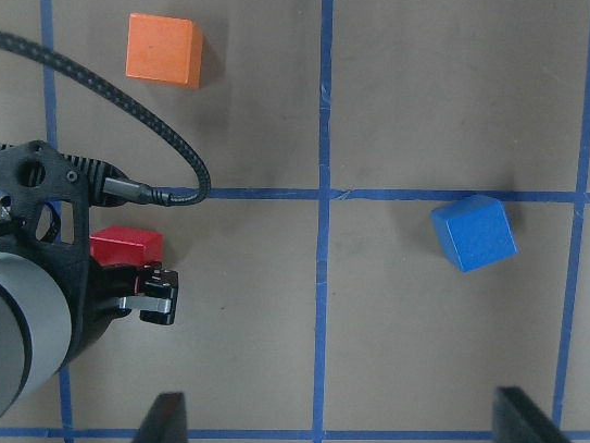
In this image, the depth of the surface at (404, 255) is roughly 47 cm.
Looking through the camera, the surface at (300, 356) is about 48 cm away.
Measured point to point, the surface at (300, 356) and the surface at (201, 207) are 17 cm apart.
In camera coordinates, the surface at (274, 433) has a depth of 50 cm.
